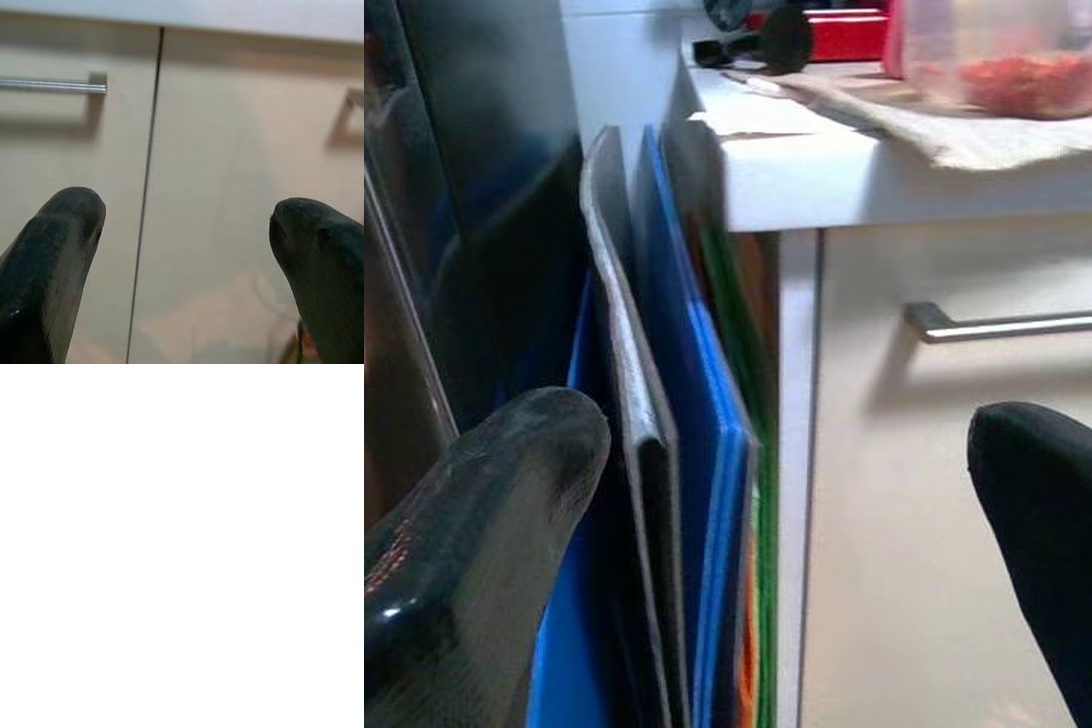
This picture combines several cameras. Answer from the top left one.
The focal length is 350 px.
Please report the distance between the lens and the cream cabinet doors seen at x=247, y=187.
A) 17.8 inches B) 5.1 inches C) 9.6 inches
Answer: A
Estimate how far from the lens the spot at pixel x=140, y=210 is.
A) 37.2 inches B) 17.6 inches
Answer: B
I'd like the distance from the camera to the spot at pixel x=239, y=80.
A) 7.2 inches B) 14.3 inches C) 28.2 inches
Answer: B
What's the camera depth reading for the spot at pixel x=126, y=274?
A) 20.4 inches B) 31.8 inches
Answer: A
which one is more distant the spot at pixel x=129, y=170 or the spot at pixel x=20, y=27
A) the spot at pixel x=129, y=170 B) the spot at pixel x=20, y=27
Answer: A
